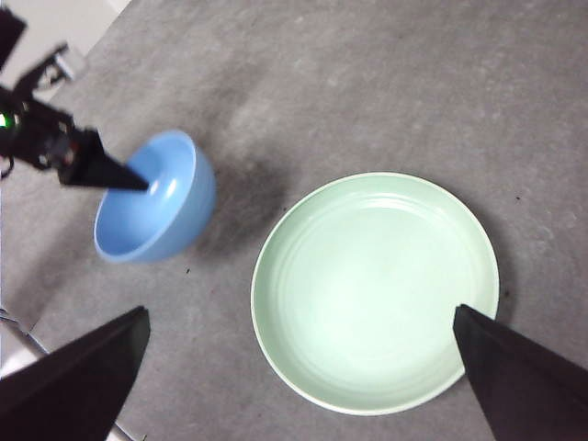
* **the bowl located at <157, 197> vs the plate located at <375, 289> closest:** The plate
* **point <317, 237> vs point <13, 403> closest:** Point <13, 403>
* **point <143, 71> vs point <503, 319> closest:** Point <503, 319>
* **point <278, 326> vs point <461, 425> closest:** Point <461, 425>
